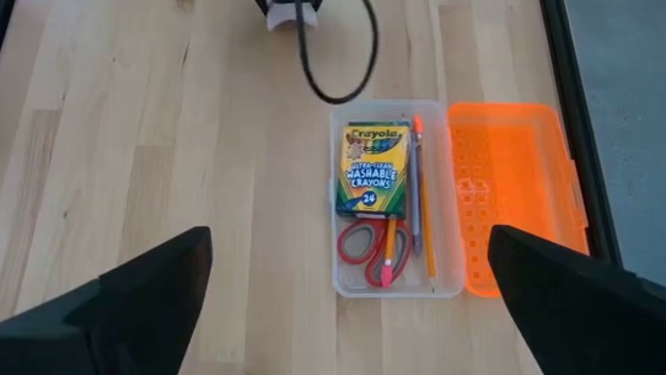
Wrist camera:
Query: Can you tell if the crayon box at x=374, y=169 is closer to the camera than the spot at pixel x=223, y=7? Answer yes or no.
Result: yes
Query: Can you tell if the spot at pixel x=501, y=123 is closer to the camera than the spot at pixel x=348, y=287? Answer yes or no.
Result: no
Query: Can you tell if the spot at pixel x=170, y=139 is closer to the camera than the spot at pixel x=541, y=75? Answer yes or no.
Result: yes
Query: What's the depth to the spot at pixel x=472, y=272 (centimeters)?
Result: 44.6 centimeters
